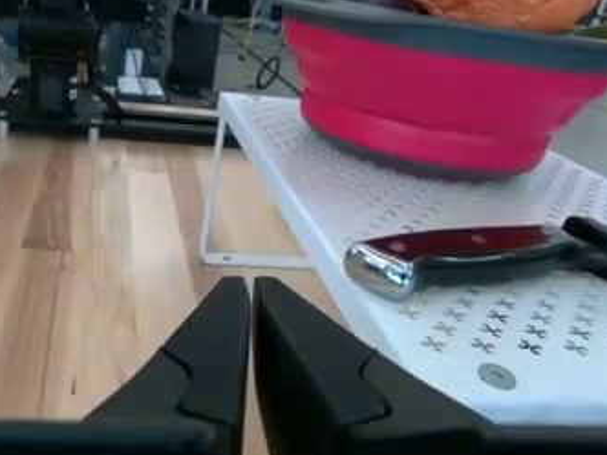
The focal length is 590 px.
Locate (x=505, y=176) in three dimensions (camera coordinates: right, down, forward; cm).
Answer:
(10.3, -2.7, 33.2)

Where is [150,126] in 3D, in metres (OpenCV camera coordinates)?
(-0.193, -0.127, 0.724)

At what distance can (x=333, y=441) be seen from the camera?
64mm

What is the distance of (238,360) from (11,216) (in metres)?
0.473

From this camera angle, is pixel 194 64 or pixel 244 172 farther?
pixel 194 64

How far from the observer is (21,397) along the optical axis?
0.302 metres

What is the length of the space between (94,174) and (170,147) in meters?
0.144

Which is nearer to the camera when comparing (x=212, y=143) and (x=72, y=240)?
(x=72, y=240)

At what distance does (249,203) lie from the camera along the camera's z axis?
606 mm

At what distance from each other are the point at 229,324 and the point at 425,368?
0.351 ft

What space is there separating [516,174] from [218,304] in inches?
10.83

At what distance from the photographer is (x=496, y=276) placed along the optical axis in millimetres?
228

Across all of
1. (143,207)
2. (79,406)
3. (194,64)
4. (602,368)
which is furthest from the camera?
(194,64)

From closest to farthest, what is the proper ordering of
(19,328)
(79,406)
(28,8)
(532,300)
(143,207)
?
(532,300)
(79,406)
(19,328)
(143,207)
(28,8)

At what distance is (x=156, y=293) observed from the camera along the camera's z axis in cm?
42.1

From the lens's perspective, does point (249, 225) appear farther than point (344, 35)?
Yes

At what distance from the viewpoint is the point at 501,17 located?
26.5 centimetres

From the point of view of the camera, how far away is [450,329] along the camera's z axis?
200 mm

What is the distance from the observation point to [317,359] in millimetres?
75

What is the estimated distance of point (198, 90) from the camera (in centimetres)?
436.8

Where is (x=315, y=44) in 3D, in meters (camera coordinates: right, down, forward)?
(0.005, -0.092, 0.298)

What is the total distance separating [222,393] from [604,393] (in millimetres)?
153

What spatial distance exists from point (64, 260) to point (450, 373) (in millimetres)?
339
